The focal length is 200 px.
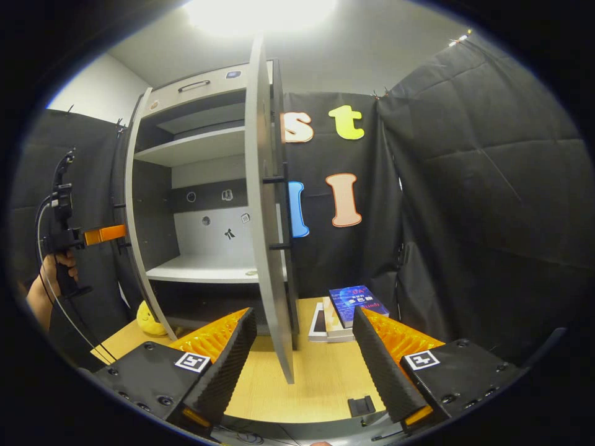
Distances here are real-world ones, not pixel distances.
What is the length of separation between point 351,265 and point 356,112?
19.39 inches

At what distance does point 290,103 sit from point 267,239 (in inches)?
21.49

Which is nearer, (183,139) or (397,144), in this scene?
(183,139)

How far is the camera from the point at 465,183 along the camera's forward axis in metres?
0.244

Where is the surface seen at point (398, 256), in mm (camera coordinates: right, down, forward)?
(264, 99, 466)

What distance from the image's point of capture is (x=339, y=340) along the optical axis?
27.9cm

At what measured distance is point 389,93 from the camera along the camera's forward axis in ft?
1.292

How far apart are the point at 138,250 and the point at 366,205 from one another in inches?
19.77

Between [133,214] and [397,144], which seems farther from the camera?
[397,144]

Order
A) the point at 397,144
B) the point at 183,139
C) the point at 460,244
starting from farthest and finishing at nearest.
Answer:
the point at 397,144
the point at 460,244
the point at 183,139

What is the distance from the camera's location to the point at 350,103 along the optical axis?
1.565 feet

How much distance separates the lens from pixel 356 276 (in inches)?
20.03

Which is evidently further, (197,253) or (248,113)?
(197,253)

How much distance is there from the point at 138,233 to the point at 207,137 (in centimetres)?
19.5

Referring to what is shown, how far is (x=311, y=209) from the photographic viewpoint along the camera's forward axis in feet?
1.613

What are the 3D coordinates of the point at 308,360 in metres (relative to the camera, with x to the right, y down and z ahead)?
(0.015, 0.239, 0.236)

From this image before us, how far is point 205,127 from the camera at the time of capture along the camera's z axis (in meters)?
0.307

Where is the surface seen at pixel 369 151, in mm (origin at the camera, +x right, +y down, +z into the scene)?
(190, -219, 479)

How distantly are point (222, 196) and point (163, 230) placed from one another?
0.134 m

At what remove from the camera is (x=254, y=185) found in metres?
0.103

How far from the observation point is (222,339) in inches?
3.62

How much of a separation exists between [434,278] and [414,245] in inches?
4.14

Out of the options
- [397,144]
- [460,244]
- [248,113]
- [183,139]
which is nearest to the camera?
[248,113]
